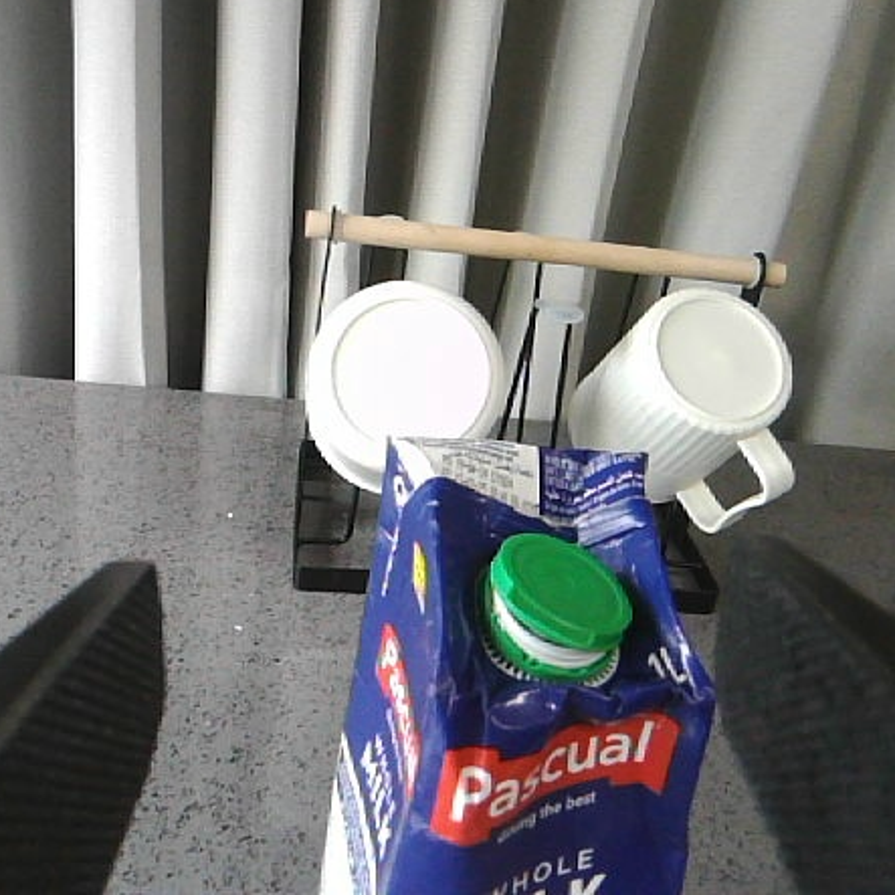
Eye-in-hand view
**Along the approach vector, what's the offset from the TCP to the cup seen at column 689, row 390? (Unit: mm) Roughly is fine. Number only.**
318

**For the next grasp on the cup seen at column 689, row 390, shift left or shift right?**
right

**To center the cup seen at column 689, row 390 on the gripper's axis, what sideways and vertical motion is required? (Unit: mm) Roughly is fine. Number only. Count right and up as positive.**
(109, -94)

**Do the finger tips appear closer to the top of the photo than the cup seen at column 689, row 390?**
no

